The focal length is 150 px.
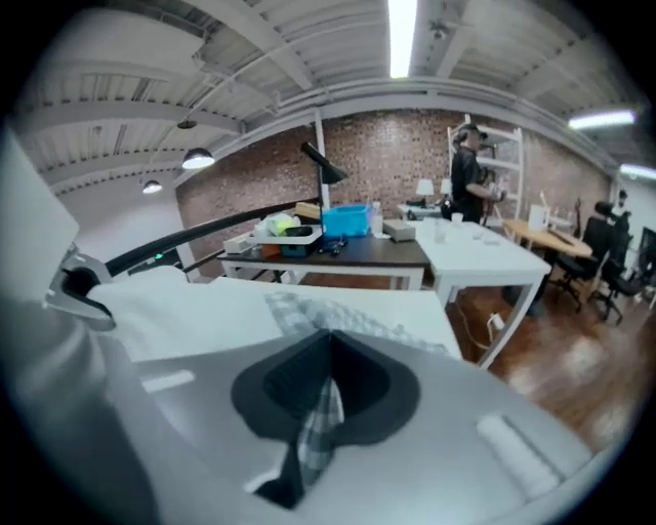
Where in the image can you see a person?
(466, 175)

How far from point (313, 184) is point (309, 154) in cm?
239.9

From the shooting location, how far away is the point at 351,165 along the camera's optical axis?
2.441 metres

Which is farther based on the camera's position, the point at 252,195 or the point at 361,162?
the point at 252,195

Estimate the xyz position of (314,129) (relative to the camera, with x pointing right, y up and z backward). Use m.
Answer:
(-0.277, 2.302, -2.362)

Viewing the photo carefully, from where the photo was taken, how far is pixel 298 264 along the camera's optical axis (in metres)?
0.705

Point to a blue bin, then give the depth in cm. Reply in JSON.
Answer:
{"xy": [343, 220], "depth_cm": 92.3}

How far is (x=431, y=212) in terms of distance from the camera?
163.0cm

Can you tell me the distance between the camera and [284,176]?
9.447ft

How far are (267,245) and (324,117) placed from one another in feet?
9.144

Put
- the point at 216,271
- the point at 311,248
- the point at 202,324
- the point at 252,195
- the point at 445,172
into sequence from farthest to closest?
the point at 216,271
the point at 252,195
the point at 445,172
the point at 311,248
the point at 202,324

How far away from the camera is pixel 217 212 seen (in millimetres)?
3809

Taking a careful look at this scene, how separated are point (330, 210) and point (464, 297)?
1583mm

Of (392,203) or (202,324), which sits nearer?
(202,324)

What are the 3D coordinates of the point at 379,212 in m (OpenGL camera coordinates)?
(0.306, 0.261, -0.898)

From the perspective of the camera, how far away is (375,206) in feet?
2.909

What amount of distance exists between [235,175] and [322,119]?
7.980 ft

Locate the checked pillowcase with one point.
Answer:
(320, 421)

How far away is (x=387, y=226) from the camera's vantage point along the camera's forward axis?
856mm

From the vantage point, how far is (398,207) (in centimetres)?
211.5
